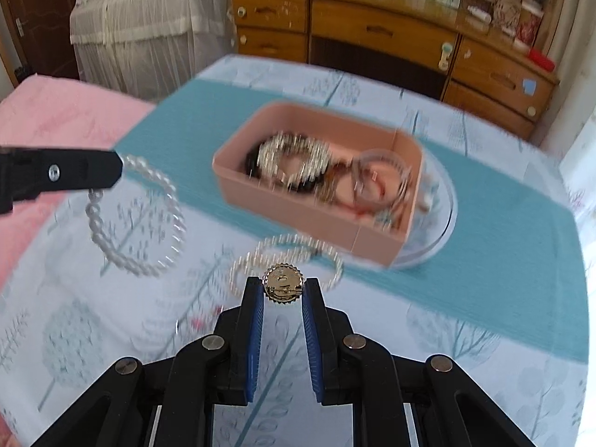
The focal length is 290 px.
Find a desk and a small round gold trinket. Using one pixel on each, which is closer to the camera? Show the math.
Desk: at (477, 341), depth ≈ 18.4 cm
Small round gold trinket: at (281, 281), depth ≈ 12.5 cm
Comparison: 12.5 < 18.4
Closer to the camera: small round gold trinket
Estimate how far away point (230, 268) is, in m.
0.233
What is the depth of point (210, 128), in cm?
34.7
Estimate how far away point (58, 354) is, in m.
0.179
